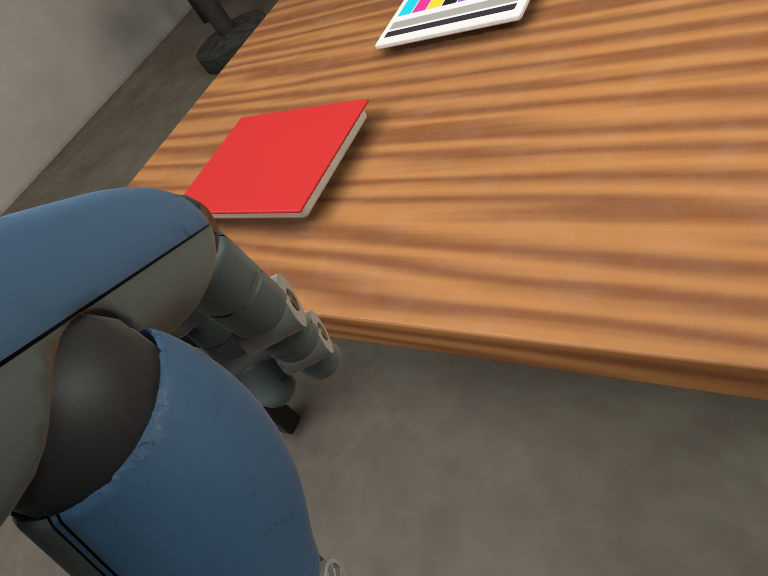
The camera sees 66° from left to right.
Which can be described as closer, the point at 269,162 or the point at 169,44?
the point at 269,162

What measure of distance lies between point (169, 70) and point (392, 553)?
12.765ft

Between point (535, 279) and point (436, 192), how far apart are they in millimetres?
233

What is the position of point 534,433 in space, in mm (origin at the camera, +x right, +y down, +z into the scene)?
(343, 331, 1345)

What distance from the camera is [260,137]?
1090mm

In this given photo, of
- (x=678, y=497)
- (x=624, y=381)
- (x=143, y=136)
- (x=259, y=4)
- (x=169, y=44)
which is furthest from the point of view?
(x=169, y=44)

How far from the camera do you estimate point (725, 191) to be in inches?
24.50

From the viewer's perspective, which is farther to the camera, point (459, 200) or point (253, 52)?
point (253, 52)

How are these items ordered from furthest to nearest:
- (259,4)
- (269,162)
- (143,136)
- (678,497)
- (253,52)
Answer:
(259,4)
(143,136)
(253,52)
(678,497)
(269,162)

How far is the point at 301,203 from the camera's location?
2.925ft

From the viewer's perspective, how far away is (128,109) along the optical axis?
405.7 centimetres

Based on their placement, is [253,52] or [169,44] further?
[169,44]

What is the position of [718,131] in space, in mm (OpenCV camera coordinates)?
(383, -179, 676)

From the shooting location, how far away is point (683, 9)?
2.756 ft

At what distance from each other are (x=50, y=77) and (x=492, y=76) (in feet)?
13.555

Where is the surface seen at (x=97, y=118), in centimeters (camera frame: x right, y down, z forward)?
(-205.8, -121.8, 424.2)

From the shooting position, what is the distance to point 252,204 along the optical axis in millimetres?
954

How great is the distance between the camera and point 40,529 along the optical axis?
10.5cm

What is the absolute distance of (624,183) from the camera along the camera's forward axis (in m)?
0.690

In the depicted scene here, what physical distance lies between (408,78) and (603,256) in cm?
58.2

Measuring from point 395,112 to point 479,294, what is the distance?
1.516 feet

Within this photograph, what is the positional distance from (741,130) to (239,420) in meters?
0.721

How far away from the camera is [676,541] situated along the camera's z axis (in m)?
1.095
